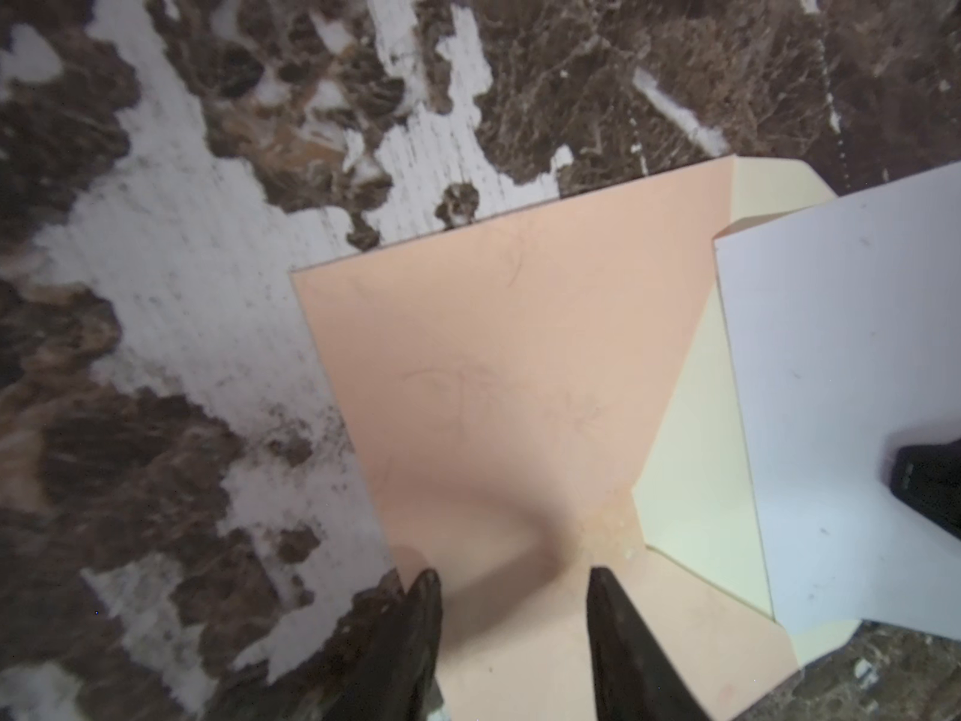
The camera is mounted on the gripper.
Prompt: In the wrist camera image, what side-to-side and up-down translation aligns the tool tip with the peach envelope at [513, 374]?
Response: right by 1 mm and up by 41 mm

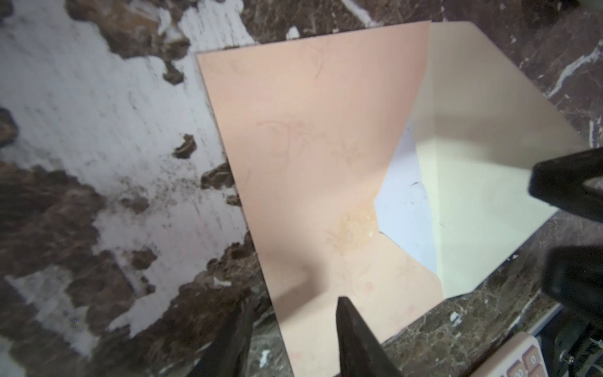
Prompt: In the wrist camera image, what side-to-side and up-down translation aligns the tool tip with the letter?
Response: right by 64 mm and up by 24 mm

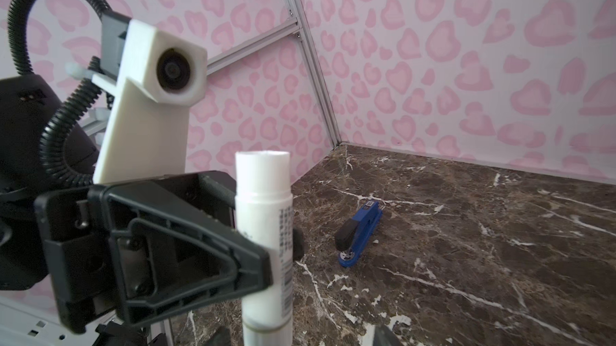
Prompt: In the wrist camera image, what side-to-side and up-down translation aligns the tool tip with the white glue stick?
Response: left by 14 mm and up by 48 mm

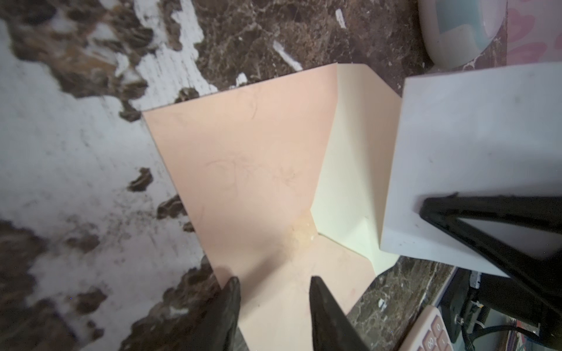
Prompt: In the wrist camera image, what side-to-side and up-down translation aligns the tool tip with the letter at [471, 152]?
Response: right by 102 mm and up by 53 mm

